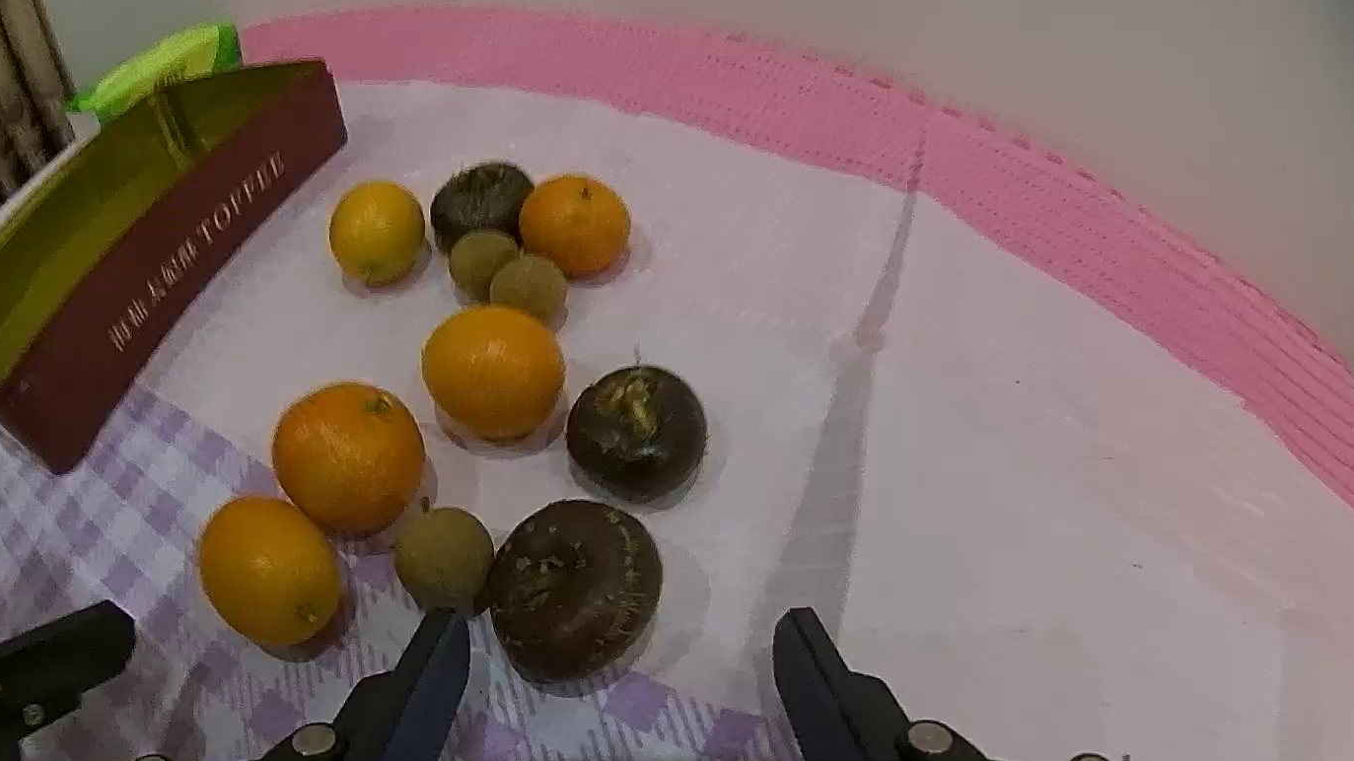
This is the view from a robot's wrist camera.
Could a parallel gripper set to 5 cm close around the dark brown chestnut at (573, 588)? Yes or no? -> yes
What's the length of the vector from the dark brown chestnut at (573, 588) to the small orange fruit at (348, 446)? -> It's about 6.4 cm.
